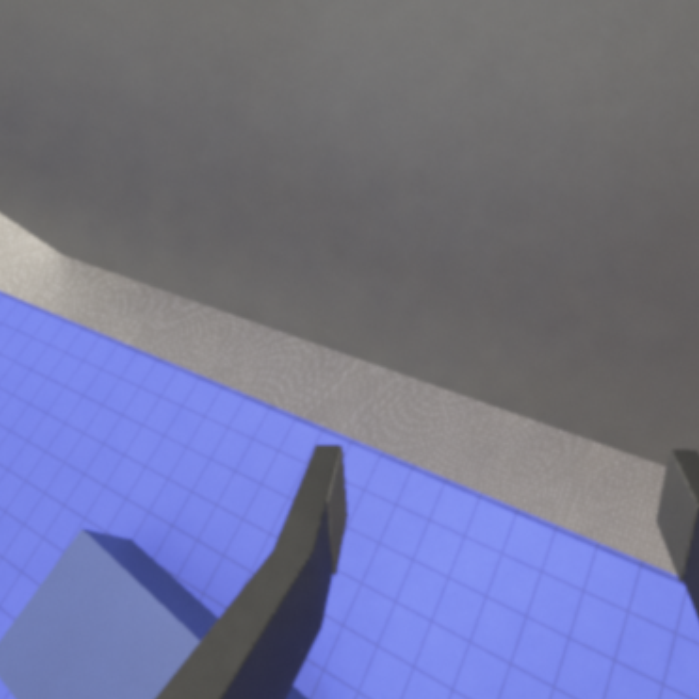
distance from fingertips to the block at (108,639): 14.0 centimeters
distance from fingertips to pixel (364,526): 9.0 centimeters
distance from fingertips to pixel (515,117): 33.8 centimeters
